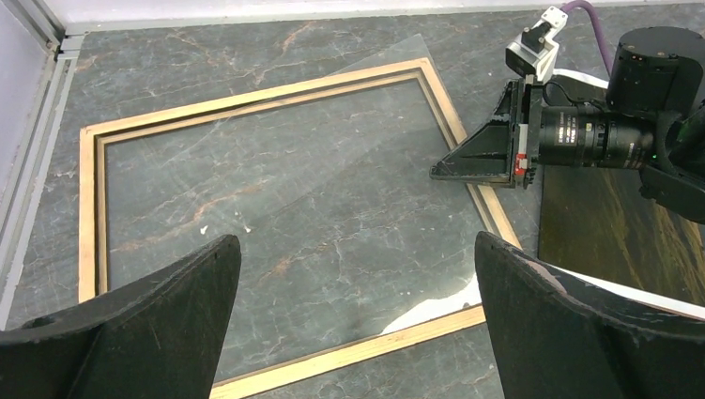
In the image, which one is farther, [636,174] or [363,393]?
[636,174]

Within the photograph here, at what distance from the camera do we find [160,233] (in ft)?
1.45

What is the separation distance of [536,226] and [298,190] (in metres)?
0.27

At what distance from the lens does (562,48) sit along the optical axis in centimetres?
57.5

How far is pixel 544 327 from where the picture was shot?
93mm

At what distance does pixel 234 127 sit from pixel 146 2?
25.5cm

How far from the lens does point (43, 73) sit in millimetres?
568

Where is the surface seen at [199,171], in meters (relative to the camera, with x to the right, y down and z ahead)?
(-0.178, -0.033, 0.475)

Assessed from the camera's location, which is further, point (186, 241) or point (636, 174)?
point (636, 174)

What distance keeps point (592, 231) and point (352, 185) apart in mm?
274

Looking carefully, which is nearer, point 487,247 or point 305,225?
point 487,247

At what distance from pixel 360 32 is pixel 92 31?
1.256 ft

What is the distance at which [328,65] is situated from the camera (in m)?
0.55

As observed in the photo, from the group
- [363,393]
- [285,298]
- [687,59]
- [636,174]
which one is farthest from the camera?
[636,174]

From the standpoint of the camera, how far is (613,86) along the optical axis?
32.0 cm

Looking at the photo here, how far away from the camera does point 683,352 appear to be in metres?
0.05

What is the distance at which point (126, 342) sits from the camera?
0.08 m

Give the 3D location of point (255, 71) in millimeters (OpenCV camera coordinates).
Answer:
(-130, -171, 544)

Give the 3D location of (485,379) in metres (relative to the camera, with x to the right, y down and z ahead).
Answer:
(0.126, 0.170, 0.382)

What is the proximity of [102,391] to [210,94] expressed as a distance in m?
0.51

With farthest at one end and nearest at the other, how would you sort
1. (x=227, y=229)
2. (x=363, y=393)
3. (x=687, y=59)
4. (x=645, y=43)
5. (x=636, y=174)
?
1. (x=636, y=174)
2. (x=227, y=229)
3. (x=363, y=393)
4. (x=645, y=43)
5. (x=687, y=59)

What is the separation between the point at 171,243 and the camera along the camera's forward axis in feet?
1.43

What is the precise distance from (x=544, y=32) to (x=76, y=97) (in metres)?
0.56
